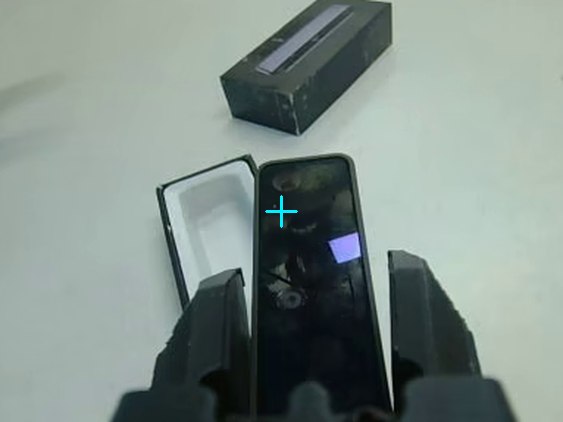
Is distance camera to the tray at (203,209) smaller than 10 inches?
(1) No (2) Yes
(2) Yes

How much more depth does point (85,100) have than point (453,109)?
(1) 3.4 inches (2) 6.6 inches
(1) 3.4 inches

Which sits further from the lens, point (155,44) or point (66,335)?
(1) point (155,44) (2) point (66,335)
(1) point (155,44)

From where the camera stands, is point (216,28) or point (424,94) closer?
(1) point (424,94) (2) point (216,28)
(1) point (424,94)

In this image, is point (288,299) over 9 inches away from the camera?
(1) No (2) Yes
(1) No

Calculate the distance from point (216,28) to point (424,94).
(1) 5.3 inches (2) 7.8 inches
(2) 7.8 inches

